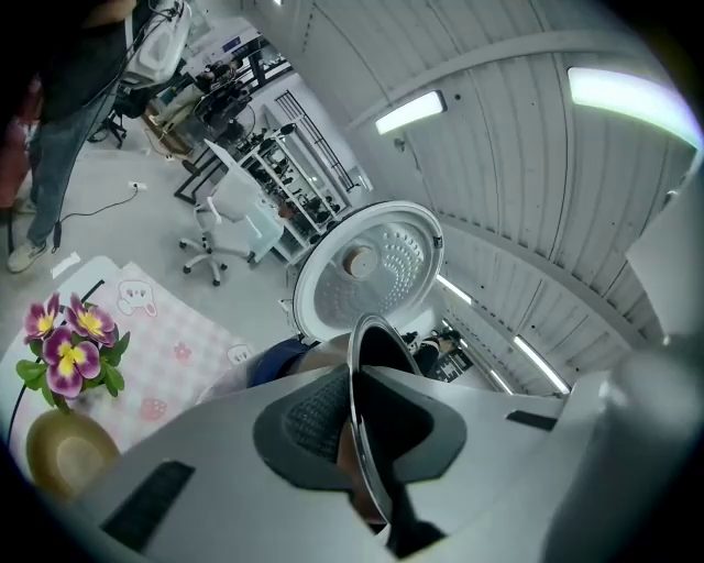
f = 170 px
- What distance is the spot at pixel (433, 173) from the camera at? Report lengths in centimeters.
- Estimated at 204.0 cm.
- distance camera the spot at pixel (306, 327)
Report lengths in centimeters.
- Around 22.5 cm.
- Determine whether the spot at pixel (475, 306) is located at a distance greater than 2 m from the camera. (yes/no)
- Yes.
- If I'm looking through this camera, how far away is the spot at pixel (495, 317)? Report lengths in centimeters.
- The camera is 287.5 cm from the spot at pixel (495, 317).
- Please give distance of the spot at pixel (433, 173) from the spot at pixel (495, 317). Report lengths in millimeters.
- 3092 mm or so.
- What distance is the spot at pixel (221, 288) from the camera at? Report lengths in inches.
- Maybe 54.0 in.
